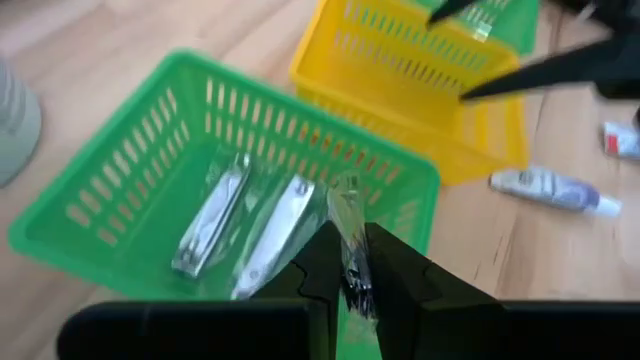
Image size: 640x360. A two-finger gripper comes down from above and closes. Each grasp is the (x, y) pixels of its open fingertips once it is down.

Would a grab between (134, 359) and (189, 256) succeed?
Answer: Yes

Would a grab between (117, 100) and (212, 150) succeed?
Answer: Yes

